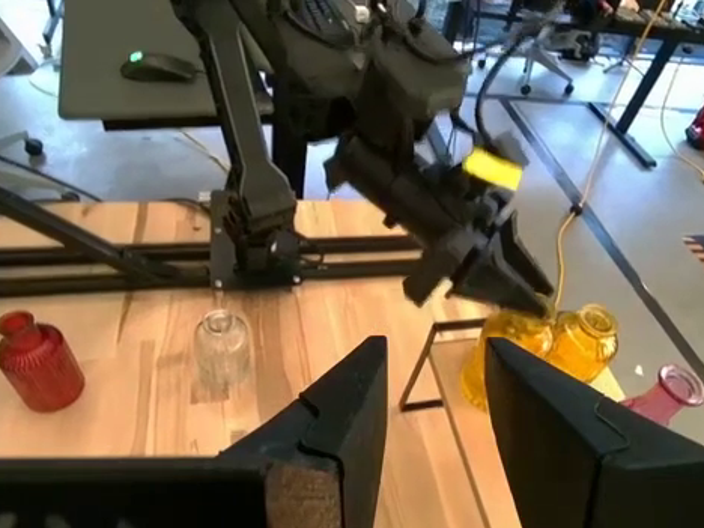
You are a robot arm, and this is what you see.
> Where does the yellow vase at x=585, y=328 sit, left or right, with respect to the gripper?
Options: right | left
right
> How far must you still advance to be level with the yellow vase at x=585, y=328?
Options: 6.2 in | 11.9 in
11.9 in
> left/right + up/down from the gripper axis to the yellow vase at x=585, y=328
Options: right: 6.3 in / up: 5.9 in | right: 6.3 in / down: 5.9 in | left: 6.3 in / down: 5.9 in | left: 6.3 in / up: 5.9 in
right: 6.3 in / down: 5.9 in
